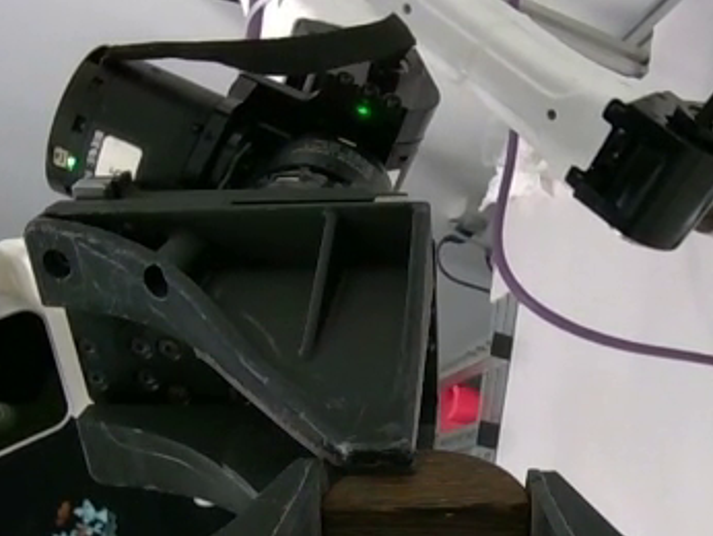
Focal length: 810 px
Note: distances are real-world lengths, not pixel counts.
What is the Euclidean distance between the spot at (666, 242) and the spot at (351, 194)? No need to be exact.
Best guess: 319 millimeters.
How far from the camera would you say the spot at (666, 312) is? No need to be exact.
Close to 647 millimeters.
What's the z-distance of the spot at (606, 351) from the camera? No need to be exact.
724 millimeters or so.
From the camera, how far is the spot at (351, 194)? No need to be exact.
Approximately 210 millimeters.
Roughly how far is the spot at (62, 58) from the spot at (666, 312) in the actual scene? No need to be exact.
approx 946 millimeters
